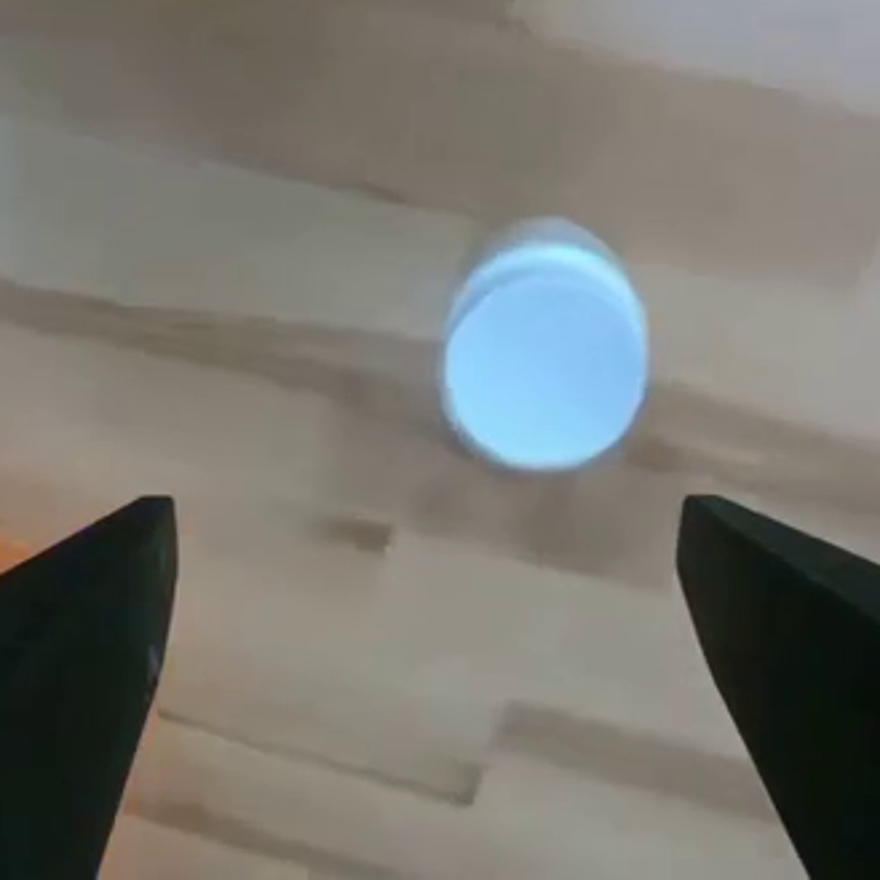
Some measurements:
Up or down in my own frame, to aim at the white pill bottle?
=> Up.
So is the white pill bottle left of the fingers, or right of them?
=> Right.
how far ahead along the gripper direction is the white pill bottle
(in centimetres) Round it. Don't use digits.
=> Five centimetres.
